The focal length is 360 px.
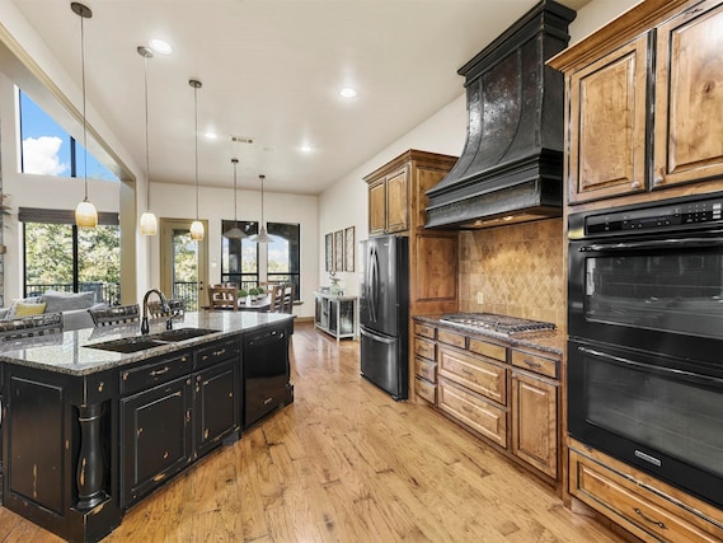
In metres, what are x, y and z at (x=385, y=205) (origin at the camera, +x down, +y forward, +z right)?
(-0.76, 4.16, 0.27)

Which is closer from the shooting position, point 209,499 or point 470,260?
point 209,499

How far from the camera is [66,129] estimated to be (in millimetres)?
3800

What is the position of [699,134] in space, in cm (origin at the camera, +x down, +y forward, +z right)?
(-57, 156, 141)

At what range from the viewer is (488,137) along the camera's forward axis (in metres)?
3.05

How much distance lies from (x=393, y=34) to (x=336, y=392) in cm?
345

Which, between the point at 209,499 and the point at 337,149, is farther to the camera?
the point at 337,149

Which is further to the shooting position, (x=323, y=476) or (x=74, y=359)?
(x=323, y=476)

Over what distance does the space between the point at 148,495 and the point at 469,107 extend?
3.88 m

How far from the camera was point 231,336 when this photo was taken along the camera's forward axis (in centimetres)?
272

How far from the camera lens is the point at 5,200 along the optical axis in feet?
21.5

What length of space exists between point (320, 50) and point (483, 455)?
11.6ft

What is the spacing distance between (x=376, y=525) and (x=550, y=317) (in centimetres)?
201

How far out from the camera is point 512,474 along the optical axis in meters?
2.46

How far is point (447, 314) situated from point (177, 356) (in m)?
2.49

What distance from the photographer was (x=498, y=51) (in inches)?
117

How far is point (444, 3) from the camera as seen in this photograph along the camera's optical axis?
2.57m

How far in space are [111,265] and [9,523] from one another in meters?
7.19

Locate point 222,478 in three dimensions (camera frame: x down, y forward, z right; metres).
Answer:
(1.38, 2.34, -0.93)

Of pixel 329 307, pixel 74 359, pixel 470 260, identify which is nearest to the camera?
pixel 74 359

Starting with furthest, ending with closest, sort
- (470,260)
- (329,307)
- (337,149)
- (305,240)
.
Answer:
1. (305,240)
2. (329,307)
3. (337,149)
4. (470,260)

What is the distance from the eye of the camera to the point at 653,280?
68.5 inches

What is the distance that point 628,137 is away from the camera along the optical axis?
1824mm
